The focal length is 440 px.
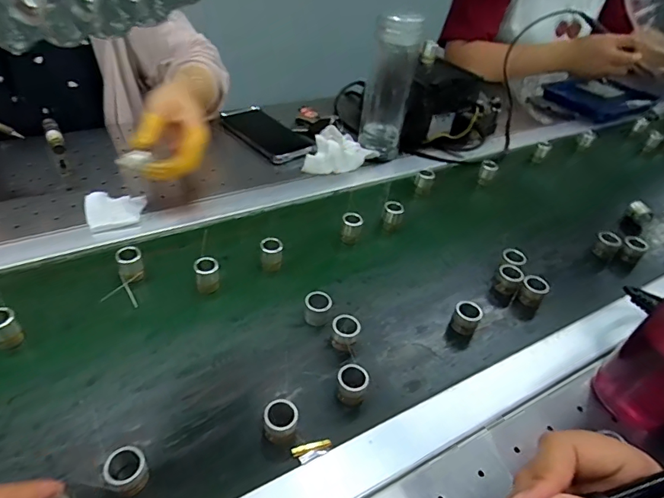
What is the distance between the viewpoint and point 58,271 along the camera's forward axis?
1.451 feet

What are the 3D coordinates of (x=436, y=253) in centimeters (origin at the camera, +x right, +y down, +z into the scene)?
(13.2, 0.6, 57.2)

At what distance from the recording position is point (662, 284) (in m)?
0.478

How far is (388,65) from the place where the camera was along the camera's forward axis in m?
0.642

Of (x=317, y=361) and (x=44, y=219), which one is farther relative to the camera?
(x=44, y=219)

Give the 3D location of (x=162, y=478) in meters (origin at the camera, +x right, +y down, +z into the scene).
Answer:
(-0.120, 0.163, 0.309)

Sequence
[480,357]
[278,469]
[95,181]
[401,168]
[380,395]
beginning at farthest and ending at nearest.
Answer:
[401,168], [95,181], [480,357], [380,395], [278,469]

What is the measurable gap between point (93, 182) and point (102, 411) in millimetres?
339

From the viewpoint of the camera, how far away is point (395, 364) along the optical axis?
1.318ft

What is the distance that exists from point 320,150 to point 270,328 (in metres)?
0.350

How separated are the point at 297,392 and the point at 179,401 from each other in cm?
9.6

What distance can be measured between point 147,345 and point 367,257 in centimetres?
26.2

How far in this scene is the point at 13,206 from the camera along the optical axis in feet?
1.665

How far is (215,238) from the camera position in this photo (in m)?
0.486

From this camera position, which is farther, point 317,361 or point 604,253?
point 604,253

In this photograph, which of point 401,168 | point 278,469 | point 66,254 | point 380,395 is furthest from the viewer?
point 401,168

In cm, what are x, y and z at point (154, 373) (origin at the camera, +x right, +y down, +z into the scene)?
(-15.2, 10.6, 37.1)

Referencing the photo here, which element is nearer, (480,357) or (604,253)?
(480,357)

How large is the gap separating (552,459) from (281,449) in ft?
0.619

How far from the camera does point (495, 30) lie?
1.224 metres

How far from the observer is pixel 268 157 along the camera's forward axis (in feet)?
2.138

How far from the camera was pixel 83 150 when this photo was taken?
62.6cm

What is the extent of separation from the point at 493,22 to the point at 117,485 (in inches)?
52.59
